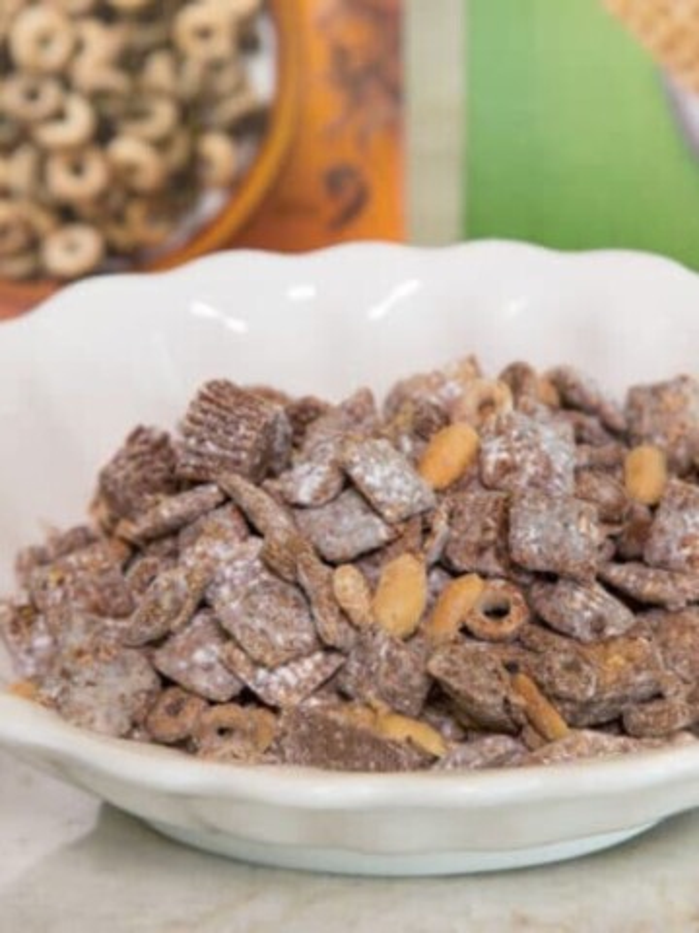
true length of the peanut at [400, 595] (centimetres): 1.5
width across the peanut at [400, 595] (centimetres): 0.9
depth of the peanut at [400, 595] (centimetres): 51.5
